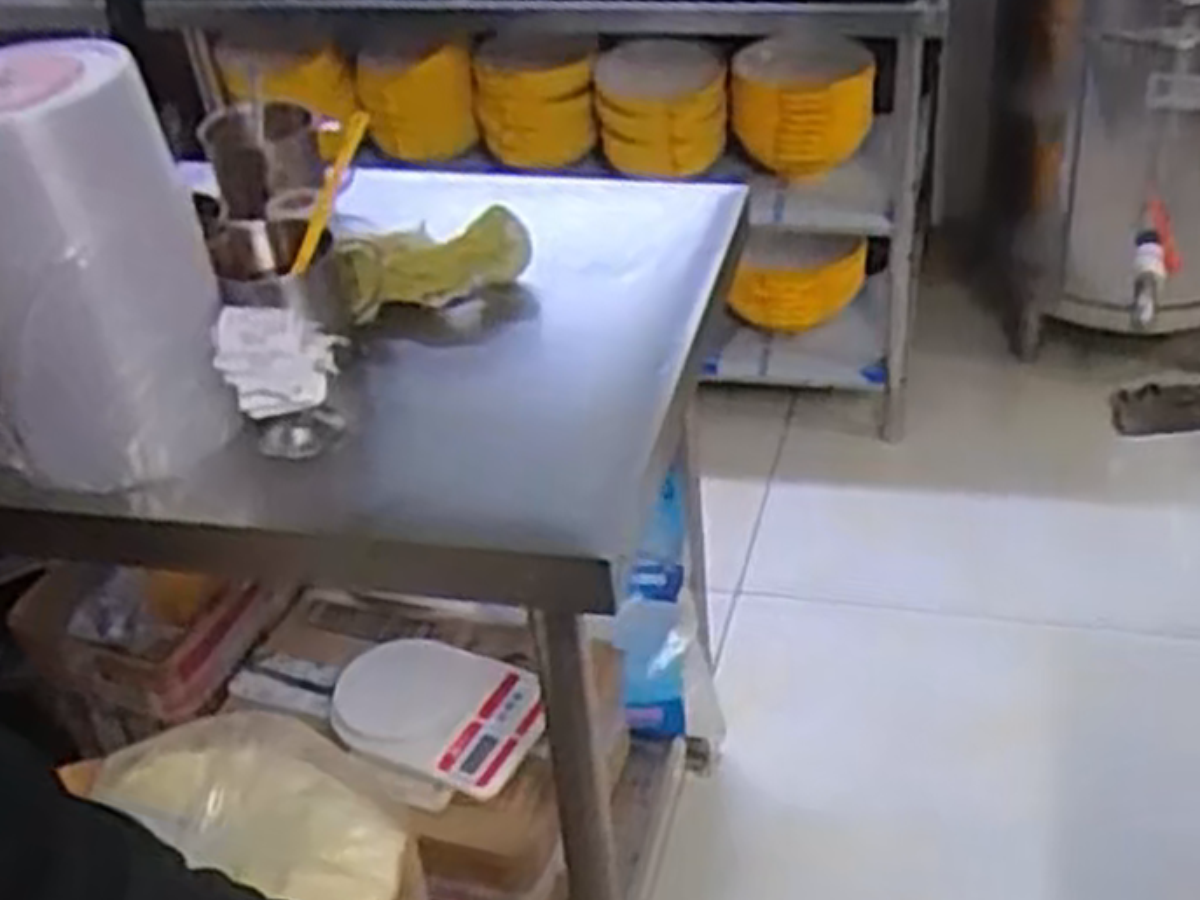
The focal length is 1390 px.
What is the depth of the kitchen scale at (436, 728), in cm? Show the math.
Opposite edges: (340, 672), (534, 746)
Real size ≈ 20.9 cm
Size in pixels = √((534 − 340)² + (746 − 672)²) = 208 px
Depth = focal length × real size ÷ size in pixels = 1390 × 20.9 ÷ 208 = 139.7 cm
